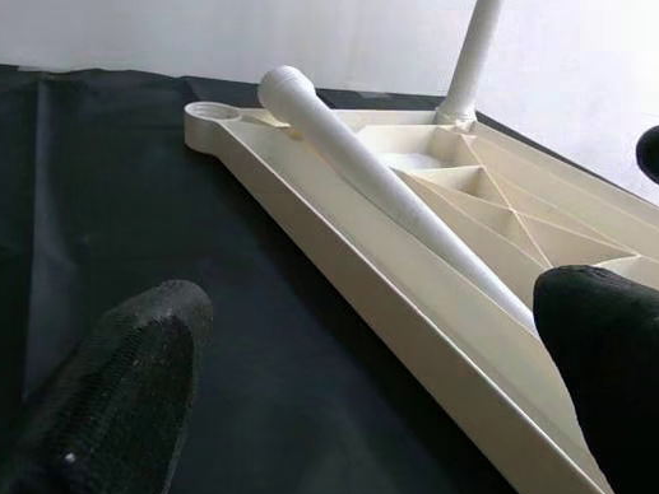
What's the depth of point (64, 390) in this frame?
0.068m
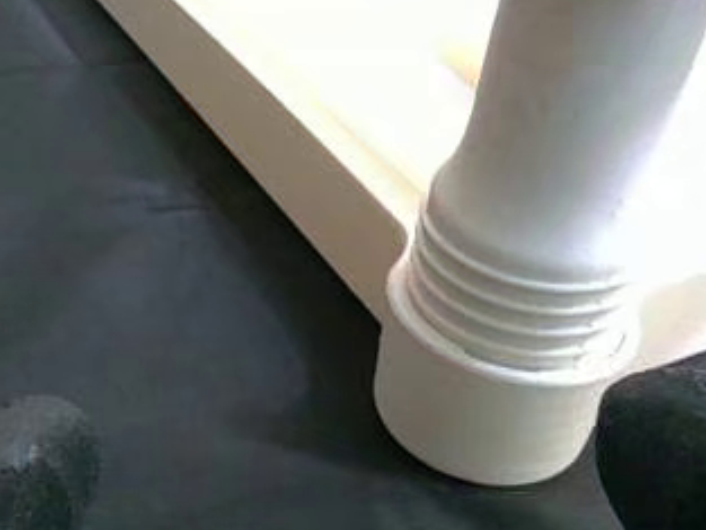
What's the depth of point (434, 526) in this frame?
0.184m
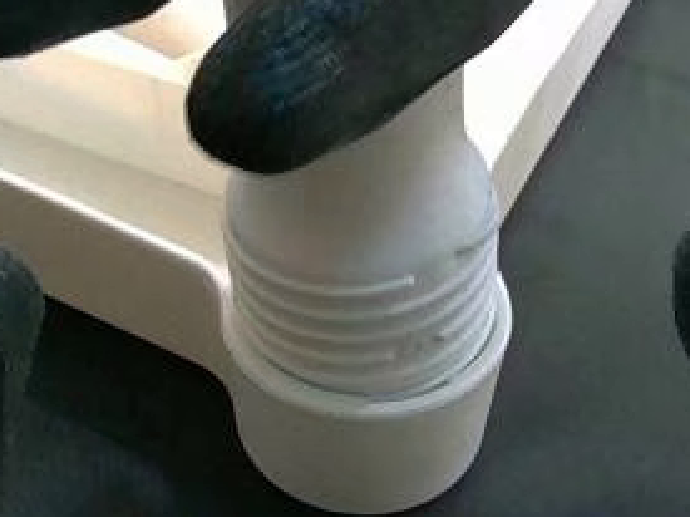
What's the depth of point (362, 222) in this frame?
0.163m
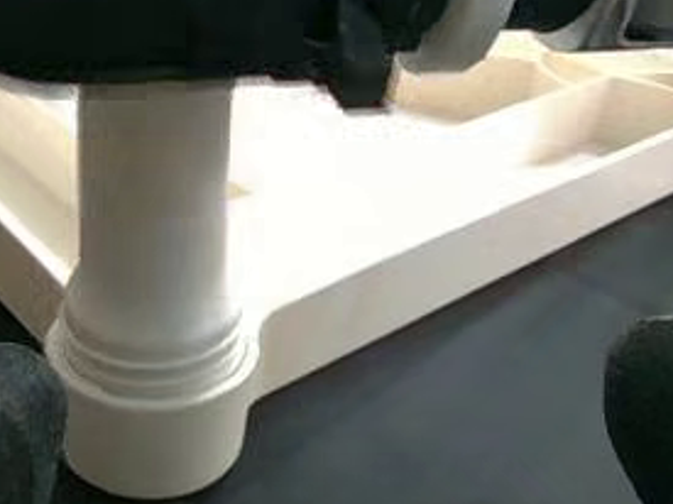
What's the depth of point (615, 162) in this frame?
0.407m
